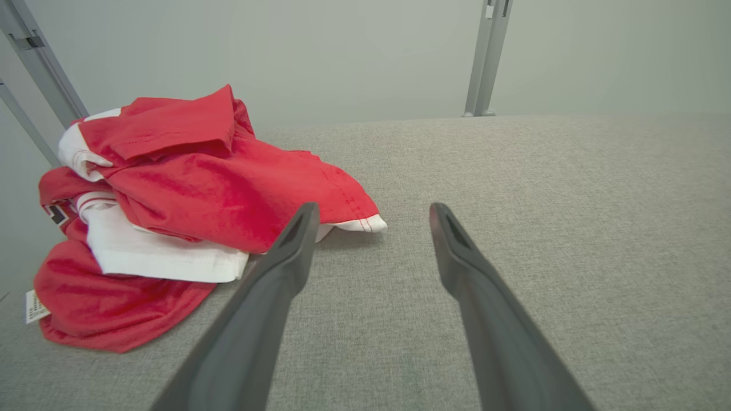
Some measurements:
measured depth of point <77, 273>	6.2 inches.
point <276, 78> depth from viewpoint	24.8 inches.
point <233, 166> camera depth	7.8 inches.
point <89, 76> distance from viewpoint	21.6 inches.
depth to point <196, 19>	20.8 inches.
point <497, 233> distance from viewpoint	8.4 inches.
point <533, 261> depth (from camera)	7.6 inches.
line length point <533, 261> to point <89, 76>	32.7 inches.
